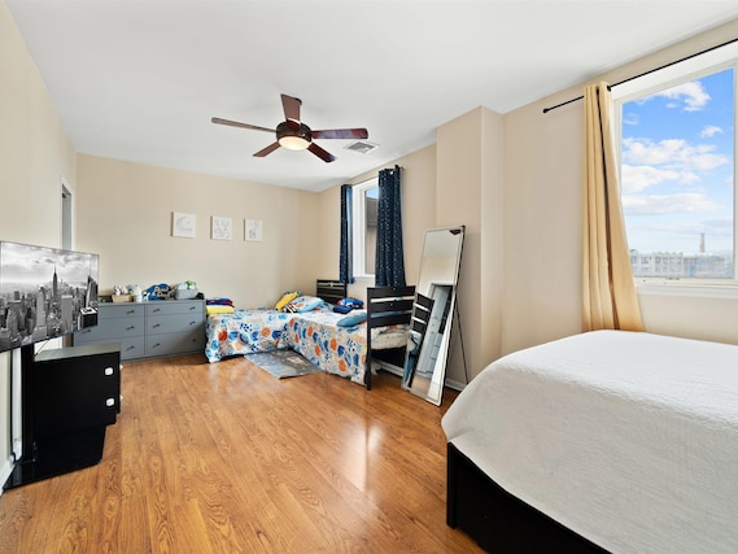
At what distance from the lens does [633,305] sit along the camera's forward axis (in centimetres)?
221

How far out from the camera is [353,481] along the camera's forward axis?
1791mm

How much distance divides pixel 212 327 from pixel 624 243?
13.7 feet

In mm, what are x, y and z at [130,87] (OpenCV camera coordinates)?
(-1865, -1478, 2663)

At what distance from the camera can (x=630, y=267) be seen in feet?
7.30

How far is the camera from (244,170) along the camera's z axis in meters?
4.77

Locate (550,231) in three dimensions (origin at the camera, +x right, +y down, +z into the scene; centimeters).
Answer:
(147, -37, 272)

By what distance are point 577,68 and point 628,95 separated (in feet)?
1.38

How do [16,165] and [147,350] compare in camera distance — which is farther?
[147,350]

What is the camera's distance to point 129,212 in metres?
4.46

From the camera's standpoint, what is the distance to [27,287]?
1835mm

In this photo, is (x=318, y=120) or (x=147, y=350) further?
(x=147, y=350)

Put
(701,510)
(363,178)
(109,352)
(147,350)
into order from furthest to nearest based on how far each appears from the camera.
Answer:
(363,178), (147,350), (109,352), (701,510)

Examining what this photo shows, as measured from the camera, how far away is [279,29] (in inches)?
79.3

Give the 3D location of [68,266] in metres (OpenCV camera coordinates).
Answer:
(-2.01, -0.07, 2.28)

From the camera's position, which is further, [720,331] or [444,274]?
[444,274]

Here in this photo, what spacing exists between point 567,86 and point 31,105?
3859mm

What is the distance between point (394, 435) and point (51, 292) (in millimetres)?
2332

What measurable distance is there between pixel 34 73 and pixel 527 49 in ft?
11.0

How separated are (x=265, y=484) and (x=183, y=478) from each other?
465 mm

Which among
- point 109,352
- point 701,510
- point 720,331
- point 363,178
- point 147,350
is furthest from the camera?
point 363,178

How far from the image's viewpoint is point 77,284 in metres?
2.43

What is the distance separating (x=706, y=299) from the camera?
6.57 ft
